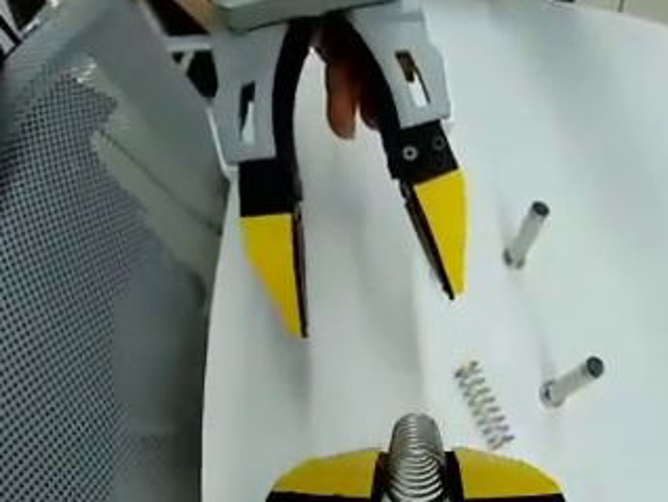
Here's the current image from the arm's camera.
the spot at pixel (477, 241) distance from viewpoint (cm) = 29
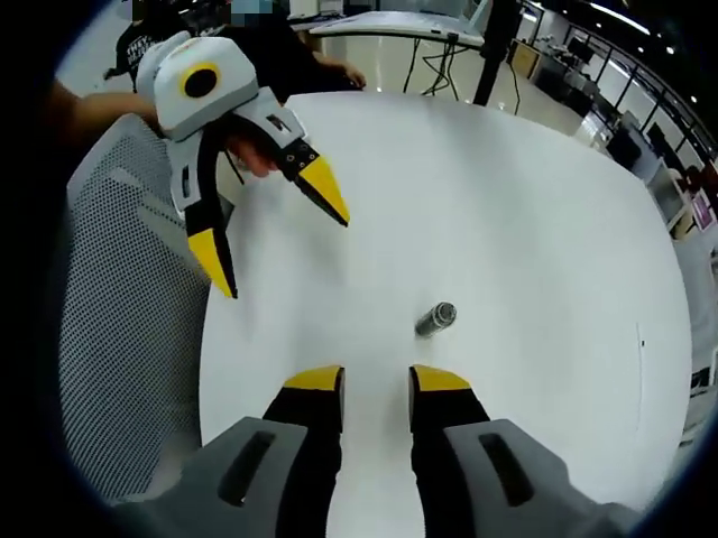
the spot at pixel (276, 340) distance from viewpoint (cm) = 18
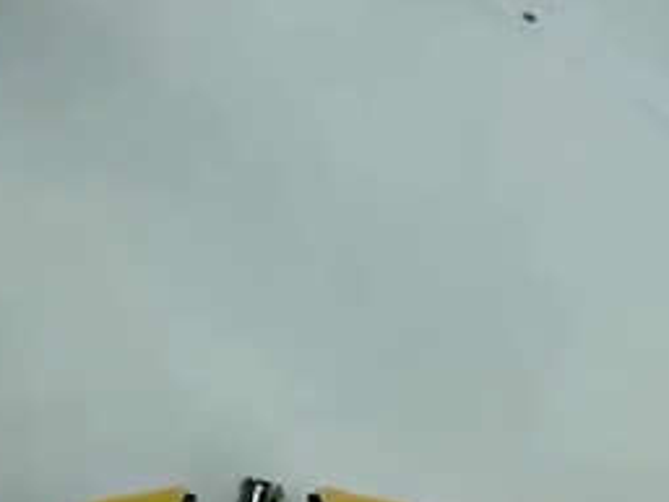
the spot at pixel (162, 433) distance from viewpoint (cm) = 14
